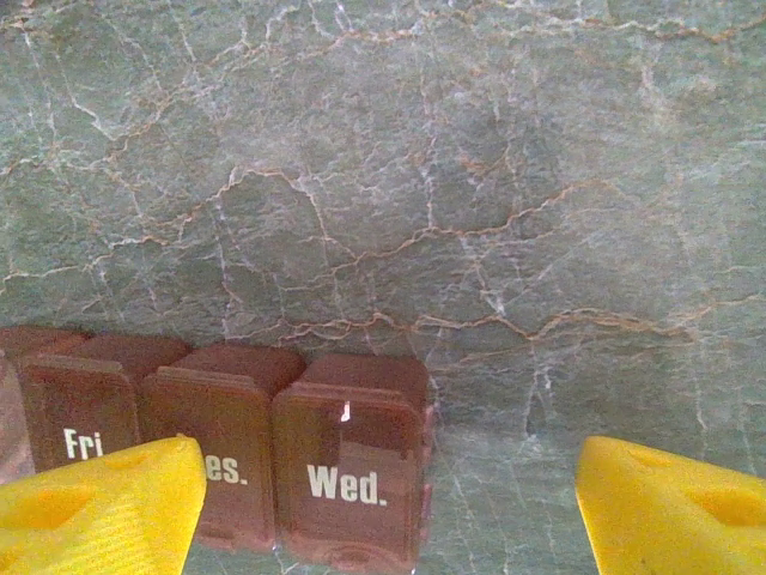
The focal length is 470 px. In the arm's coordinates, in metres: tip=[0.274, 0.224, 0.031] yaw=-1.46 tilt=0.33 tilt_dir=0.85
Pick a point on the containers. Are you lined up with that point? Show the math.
Containers: at (239, 431)
Going straight down, the gripper lands at: (389, 459)
Error right in the image ≈ -0.027 m
Error up in the image ≈ 0.008 m
Image right, in the arm's axes = (cos(yaw), sin(yaw)) = (cos(-1.46), sin(-1.46)) = (0.111, -0.994)
Image up, in the arm's axes = (-sin(yaw), cos(yaw)) = (0.994, 0.111)
Move = error right × image right + error up × image up = -0.027 × (0.111, -0.994) + 0.008 × (0.994, 0.111) = (0.005, 0.028) m
Target = tip + move = (0.274, 0.224) + (0.005, 0.028) = (0.279, 0.252) m
Length of the move = √(0.005² + 0.028²) = 0.028 m
Lined up (within 0.02 m)? 0.028 ≥ 0.02, so no
